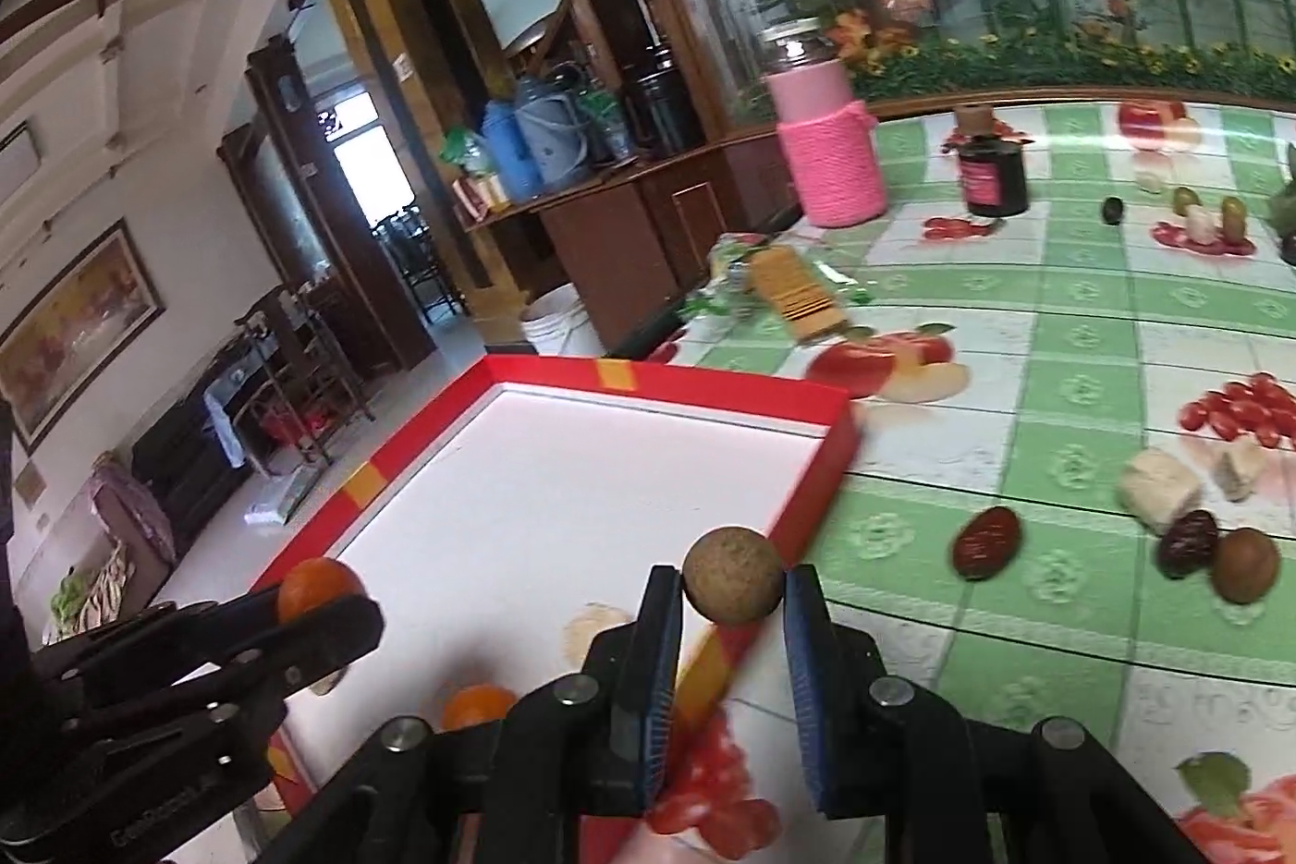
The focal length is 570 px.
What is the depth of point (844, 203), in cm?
44.4
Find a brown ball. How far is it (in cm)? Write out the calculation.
Location: (732, 567)
Opposite edges: (683, 576), (784, 576)
Size in pixels = 784 - 683 = 101 px
Real size ~ 2.0 cm
Distance = focal length * real size / size in pixels = 570 * 2.0 / 101 = 11.3 cm
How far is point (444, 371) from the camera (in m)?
2.94
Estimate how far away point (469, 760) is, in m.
0.06
